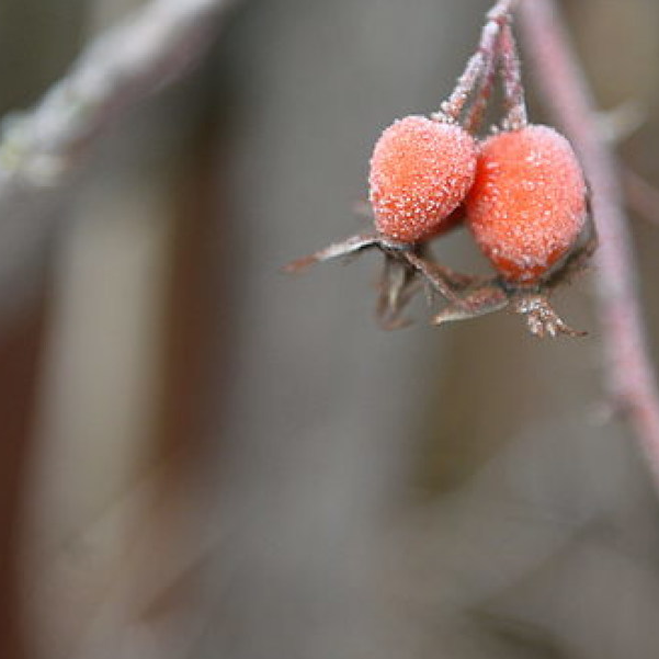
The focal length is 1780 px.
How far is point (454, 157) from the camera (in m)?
0.164
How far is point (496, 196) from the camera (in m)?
0.171
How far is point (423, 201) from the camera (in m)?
0.163
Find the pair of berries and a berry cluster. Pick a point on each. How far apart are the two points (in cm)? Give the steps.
Pair of berries: pixel (480, 189), depth ≈ 17.3 cm
Berry cluster: pixel (476, 193), depth ≈ 17.4 cm
Offset across the image ≈ 0.1 cm
Depth offset = 17.4 − 17.3 = 0.1 cm
Total distance = √(offset across the image² + depth offset²) = √(0.1² + 0.1²) = 0.1 cm
